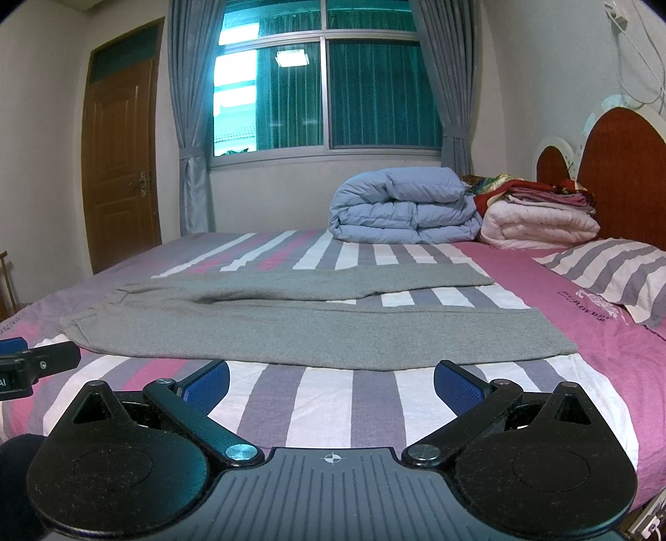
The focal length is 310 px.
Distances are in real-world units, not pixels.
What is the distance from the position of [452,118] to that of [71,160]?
2.817 meters

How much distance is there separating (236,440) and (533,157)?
184.8 centimetres

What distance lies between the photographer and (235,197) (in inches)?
73.77

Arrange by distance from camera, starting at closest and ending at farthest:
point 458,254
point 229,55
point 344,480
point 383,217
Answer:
point 344,480
point 458,254
point 383,217
point 229,55

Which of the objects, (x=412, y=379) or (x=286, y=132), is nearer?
(x=412, y=379)

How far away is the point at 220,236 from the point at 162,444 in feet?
4.713

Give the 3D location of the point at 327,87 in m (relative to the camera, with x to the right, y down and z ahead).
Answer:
(0.015, -1.263, 1.721)

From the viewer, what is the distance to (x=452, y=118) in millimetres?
1580

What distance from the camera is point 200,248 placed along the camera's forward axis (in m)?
1.126

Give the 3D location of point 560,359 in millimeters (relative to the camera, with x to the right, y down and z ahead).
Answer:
(293, 95, 295)

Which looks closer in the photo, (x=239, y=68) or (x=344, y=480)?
(x=344, y=480)

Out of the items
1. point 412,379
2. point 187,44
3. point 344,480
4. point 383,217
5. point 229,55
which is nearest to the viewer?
point 344,480

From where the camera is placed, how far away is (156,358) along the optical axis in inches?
14.25

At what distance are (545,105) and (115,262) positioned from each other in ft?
9.960

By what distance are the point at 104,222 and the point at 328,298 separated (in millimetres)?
2241

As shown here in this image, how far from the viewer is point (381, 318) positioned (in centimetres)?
45.3

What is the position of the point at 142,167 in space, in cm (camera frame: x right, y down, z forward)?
(-127.3, -80.8, 179.4)

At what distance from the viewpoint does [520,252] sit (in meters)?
0.835

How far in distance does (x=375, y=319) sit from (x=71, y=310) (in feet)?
2.216

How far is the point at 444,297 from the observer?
52.5 cm

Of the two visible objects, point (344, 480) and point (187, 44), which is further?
point (187, 44)

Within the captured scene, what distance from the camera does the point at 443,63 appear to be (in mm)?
1480

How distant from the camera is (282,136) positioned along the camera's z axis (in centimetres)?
182.8
